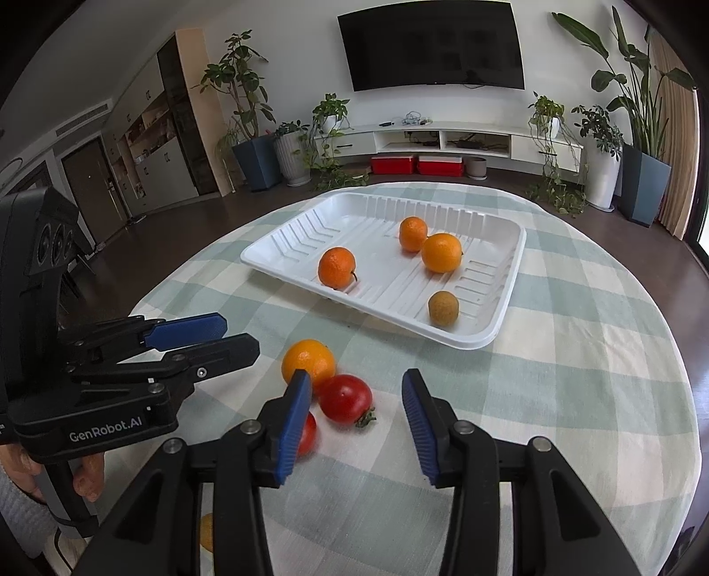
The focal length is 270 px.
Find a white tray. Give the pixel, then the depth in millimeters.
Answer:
(510, 284), 187 millimeters

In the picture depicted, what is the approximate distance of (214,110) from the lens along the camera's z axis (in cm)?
208.0

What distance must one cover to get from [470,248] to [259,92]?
9.033ft

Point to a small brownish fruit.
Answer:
(443, 308)

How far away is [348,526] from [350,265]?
0.673ft

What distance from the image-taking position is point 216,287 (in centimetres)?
30.4

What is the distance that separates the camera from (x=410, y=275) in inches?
10.28

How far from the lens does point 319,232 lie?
361 mm

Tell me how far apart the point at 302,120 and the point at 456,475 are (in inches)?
104.82

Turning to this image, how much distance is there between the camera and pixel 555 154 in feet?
3.893

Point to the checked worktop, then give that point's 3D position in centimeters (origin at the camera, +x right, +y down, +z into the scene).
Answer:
[576,377], at (16.1, 5.1, 14.5)

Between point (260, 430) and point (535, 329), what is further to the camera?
point (535, 329)

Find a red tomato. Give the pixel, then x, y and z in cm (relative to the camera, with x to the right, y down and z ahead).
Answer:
(344, 398), at (-0.6, 5.2, 15.2)

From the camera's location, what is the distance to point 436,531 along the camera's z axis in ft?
0.338

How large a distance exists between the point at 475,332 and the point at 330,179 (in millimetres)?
2104

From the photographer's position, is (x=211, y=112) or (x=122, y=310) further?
(x=211, y=112)

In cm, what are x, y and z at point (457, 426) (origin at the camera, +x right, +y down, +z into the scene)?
(3.3, 3.8, 7.8)

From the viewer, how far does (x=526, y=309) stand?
0.662ft

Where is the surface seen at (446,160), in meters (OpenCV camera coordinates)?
(0.676, -1.095, 1.729)

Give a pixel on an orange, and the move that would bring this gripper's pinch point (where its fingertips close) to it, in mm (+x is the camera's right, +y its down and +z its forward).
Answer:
[309, 362], offset (-30, -2, 40)

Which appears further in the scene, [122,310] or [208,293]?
[122,310]

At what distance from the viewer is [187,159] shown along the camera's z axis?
2500mm
